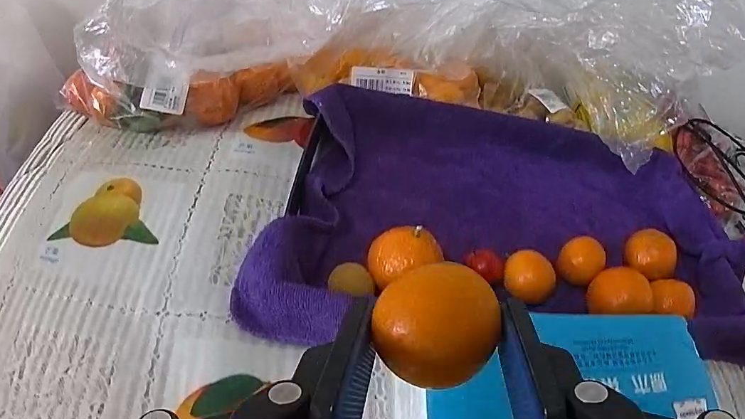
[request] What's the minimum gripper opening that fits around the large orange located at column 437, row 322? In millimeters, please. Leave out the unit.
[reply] 33
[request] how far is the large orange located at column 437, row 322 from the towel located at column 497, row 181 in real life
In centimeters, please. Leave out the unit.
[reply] 26.0
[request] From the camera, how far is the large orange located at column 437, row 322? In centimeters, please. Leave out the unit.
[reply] 10.2
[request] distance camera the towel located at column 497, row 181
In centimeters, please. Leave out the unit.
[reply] 35.3
